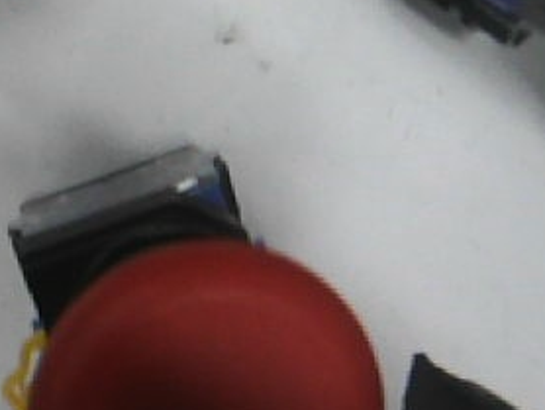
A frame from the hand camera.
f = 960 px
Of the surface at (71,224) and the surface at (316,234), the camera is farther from the surface at (316,234).
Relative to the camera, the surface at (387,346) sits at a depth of 18.8 cm.
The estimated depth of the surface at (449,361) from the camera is 19.1 cm.
